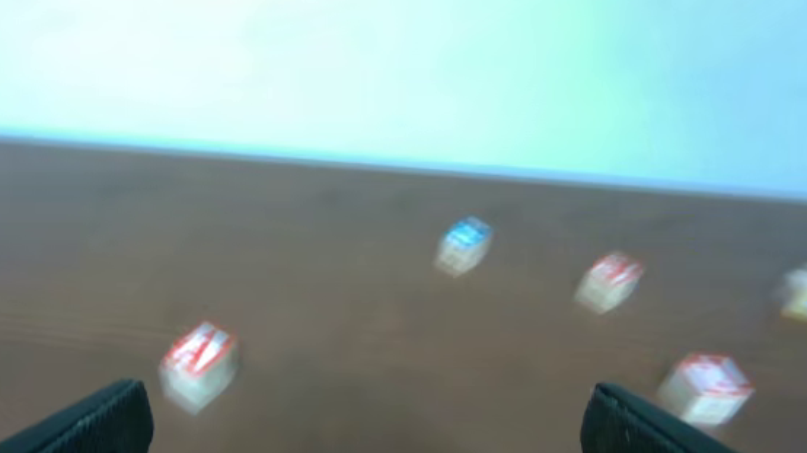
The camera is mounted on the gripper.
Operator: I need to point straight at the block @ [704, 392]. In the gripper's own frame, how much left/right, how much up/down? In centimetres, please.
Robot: You'd move 22 cm to the right and 15 cm down.
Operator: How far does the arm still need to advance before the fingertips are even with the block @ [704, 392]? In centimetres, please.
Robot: Looks like 16 cm.
